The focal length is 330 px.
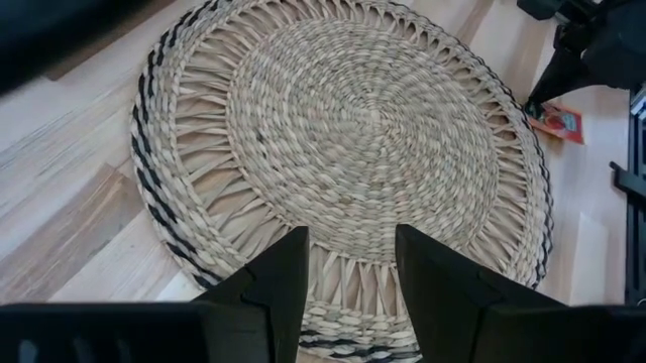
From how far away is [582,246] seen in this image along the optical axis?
299 mm

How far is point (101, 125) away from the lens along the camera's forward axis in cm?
22.0

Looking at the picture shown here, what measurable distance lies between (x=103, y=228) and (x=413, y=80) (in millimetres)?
288

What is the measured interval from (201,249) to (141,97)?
0.401 feet

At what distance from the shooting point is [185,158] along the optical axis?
22.5 cm

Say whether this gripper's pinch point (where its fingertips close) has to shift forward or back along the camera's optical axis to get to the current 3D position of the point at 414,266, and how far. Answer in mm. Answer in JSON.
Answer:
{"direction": "back", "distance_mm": 22}

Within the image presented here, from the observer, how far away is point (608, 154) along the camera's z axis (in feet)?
1.225

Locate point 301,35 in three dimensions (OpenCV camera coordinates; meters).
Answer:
(-0.023, -0.142, 0.310)

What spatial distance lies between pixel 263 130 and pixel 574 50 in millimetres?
313

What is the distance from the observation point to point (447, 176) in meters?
0.285

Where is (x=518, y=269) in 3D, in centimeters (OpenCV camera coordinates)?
(15.8, 6.9, 26.5)

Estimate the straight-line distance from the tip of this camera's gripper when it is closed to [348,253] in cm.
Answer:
12.3

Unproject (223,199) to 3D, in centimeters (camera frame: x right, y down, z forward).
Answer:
(-6.9, 1.0, 22.1)

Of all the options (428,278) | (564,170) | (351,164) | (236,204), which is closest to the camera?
(428,278)

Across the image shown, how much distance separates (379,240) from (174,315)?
0.703 feet

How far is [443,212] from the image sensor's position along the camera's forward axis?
0.268 meters

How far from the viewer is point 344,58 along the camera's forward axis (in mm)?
314

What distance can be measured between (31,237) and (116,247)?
4.3cm

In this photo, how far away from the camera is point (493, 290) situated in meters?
0.063

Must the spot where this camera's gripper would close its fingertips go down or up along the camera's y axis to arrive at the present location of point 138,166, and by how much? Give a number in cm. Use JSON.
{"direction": "up", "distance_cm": 3.1}

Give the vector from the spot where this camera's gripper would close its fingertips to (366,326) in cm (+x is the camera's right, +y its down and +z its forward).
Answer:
(1.7, 7.2, 10.1)

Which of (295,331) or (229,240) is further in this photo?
(229,240)

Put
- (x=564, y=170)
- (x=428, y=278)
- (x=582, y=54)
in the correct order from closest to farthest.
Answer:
1. (x=428, y=278)
2. (x=582, y=54)
3. (x=564, y=170)

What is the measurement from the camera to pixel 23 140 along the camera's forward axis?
0.202 metres

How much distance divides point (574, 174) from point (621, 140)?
0.394 feet

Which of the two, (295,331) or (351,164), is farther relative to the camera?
(351,164)
